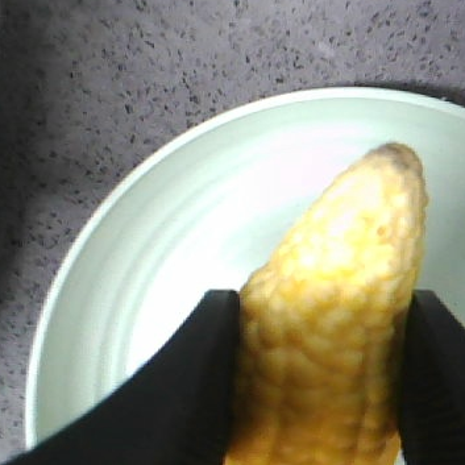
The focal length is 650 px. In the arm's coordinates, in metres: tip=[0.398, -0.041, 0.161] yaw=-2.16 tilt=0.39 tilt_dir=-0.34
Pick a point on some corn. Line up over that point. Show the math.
Corn: at (315, 439)
Going straight down, the gripper lands at: (323, 342)
Error right in the image ≈ 0.000 m
Error up in the image ≈ -0.013 m
Image right, in the arm's axes = (cos(yaw), sin(yaw)) = (cos(-2.16), sin(-2.16)) = (-0.556, -0.831)
Image up, in the arm's axes = (-sin(yaw), cos(yaw)) = (0.831, -0.556)
Move = error right · image right + error up · image up = 0.000 · (-0.556, -0.831) + (-0.013) · (0.831, -0.556) = (-0.011, 0.007) m
Target = tip + move = (0.398, -0.041) + (-0.011, 0.007) = (0.387, -0.034) m
Distance to move = √((-0.011)² + 0.007²) = 0.013 m
Already lined up (within 0.02 m)? 0.013 < 0.02, so yes
